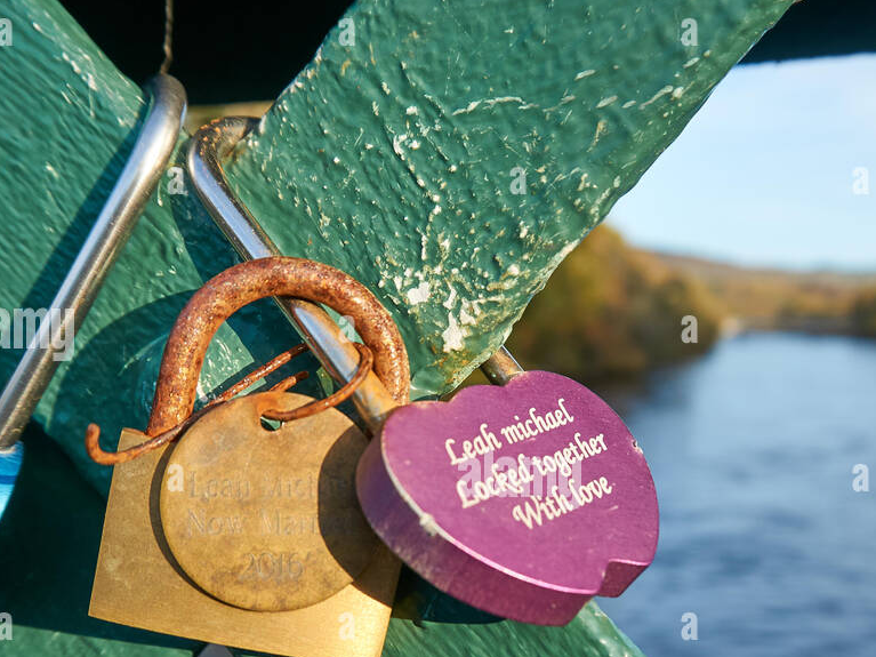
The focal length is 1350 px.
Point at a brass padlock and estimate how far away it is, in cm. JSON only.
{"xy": [252, 491], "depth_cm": 18.0}
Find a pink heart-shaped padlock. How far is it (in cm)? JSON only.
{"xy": [514, 496], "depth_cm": 17.9}
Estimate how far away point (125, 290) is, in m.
0.19
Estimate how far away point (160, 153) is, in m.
0.18
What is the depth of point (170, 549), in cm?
18.4
